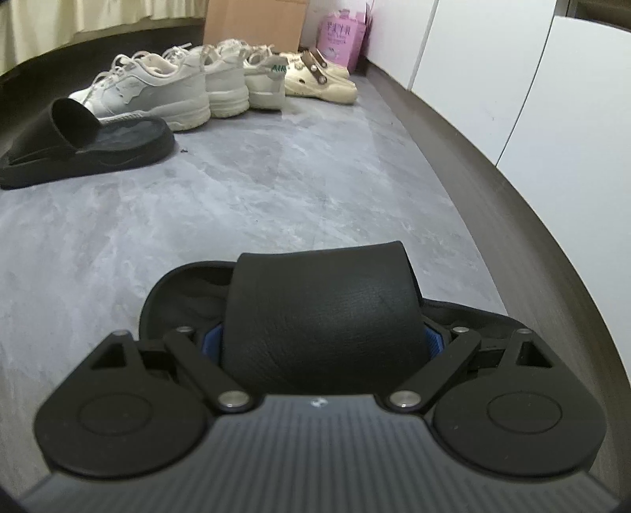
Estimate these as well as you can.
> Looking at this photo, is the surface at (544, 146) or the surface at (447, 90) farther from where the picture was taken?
surface at (447, 90)
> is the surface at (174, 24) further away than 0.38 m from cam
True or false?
true
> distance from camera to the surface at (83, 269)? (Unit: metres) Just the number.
0.179
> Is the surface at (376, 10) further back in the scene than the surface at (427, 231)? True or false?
true
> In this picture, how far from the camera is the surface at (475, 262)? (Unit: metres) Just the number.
0.295
